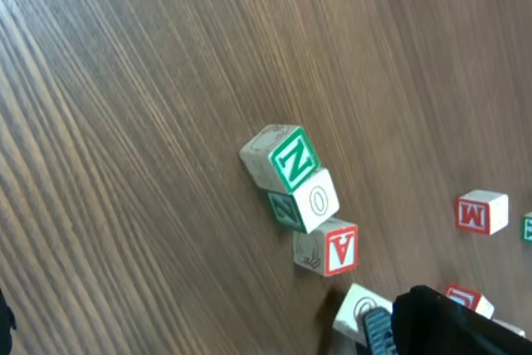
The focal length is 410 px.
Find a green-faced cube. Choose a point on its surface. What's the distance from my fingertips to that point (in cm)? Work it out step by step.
Where the fingertips would meet: at (204, 308), depth ≈ 9.5 cm
Green-faced cube: at (278, 155), depth ≈ 22.8 cm
Forward = object depth - fingertip depth = 22.8 - 9.5 = 13.3 cm
Right of the fingertips ≈ 4.0 cm
Down from the fingertips ≈ -3.8 cm
Straight-line distance = sqrt(forward^2 + right^2 + down^2) = sqrt(13.3^2 + 4.0^2 + (-3.8)^2) = 14.4 cm
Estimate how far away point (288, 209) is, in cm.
24.9
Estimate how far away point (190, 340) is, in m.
0.25
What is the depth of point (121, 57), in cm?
21.0
